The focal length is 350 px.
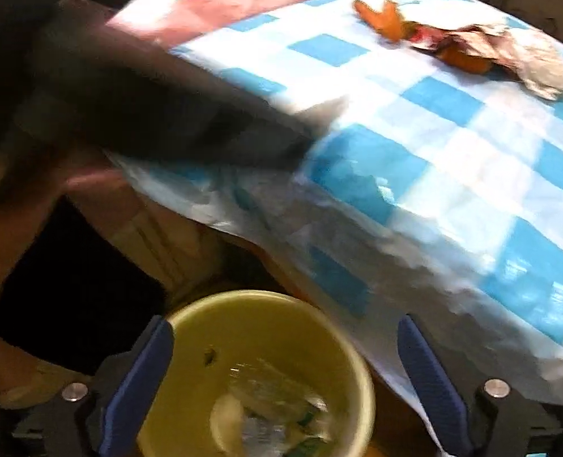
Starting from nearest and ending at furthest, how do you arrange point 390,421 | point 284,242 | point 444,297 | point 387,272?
point 444,297
point 387,272
point 284,242
point 390,421

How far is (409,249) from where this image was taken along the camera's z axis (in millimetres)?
170

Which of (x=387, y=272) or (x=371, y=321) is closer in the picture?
(x=387, y=272)

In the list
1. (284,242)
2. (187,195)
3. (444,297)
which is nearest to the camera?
(444,297)

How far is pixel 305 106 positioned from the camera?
0.223 meters

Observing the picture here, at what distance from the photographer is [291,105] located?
0.223m

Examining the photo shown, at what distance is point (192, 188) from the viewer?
340 mm

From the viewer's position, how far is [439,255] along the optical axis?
0.524 ft

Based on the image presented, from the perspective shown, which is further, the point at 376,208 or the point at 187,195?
the point at 187,195

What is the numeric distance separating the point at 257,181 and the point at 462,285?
0.157m

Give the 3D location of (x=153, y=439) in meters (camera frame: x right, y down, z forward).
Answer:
(-0.119, 0.194, 0.263)

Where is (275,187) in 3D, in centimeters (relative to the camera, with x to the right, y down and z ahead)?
(-0.4, -2.8, 23.5)

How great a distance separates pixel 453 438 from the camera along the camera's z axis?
63mm

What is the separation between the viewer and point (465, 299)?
15.3 centimetres

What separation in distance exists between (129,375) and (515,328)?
0.163 meters

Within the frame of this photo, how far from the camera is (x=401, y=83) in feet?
0.815

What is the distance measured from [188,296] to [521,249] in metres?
0.508

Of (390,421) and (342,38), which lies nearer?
(342,38)

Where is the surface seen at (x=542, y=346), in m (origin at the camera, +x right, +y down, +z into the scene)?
(0.126, 0.057, 0.126)

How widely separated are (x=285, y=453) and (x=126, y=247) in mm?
360

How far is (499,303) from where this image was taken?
0.141 m

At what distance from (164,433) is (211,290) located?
29.2 centimetres

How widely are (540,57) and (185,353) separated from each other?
0.479 m
